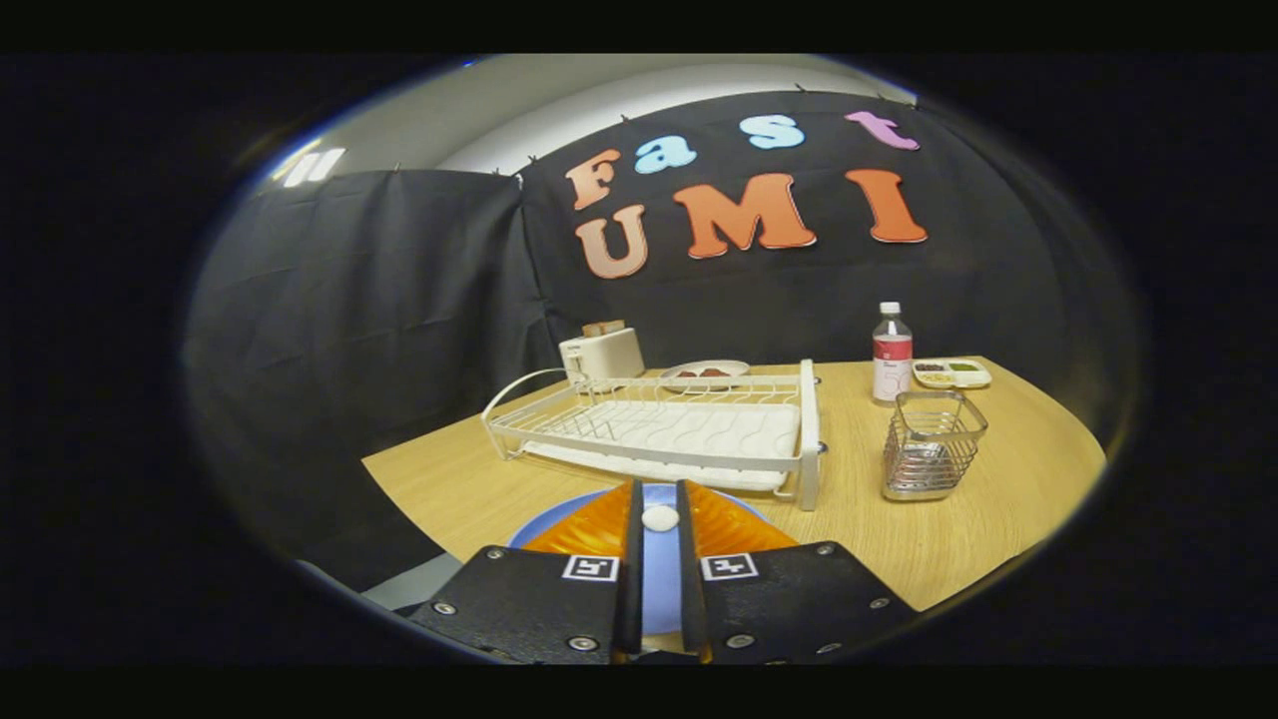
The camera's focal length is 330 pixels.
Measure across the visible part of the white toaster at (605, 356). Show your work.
True size ≈ 19.0 cm
Endpoints: (563, 364), (640, 351)
Size in pixels = √((640 − 563)² + (364 − 351)²) = 78 px
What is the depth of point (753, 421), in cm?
43.6
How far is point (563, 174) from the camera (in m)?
0.909
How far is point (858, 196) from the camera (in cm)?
53.2
